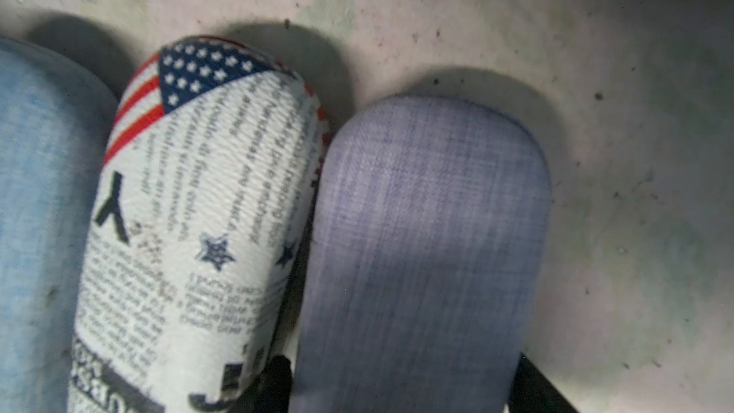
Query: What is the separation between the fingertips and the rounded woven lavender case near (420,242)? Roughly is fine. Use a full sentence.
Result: From the end effector fingertips to the rounded woven lavender case near (420,242) it is 2 in.
